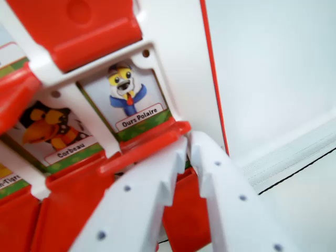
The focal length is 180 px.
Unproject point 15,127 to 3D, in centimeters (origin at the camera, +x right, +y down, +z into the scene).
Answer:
(-5.4, 0.3, 6.4)

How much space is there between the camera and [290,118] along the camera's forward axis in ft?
0.388

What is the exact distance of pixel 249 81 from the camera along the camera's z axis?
10.0 centimetres

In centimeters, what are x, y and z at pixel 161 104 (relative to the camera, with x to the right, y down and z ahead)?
(-0.3, -0.7, 7.9)

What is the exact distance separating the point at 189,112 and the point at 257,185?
0.083 m

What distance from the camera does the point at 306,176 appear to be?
13.0 centimetres

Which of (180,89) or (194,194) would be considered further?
(194,194)

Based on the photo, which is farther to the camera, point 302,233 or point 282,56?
point 302,233

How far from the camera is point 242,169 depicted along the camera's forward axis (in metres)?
0.120

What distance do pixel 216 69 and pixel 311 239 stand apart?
0.458ft

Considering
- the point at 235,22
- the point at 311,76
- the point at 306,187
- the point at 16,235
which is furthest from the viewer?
the point at 306,187

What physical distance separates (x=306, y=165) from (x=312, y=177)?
12 mm

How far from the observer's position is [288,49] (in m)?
0.098

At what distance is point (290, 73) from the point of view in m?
0.105

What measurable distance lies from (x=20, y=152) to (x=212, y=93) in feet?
0.257

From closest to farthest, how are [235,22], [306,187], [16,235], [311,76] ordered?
[16,235] → [235,22] → [311,76] → [306,187]

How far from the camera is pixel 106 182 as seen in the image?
2.73 inches

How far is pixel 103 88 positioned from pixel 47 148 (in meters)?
0.034

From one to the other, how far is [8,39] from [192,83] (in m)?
0.058

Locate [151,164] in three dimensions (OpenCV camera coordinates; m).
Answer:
(-0.006, 0.015, 0.060)

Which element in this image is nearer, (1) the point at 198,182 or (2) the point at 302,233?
(1) the point at 198,182

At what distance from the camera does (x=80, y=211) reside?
2.51 inches

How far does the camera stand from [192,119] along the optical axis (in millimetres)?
78
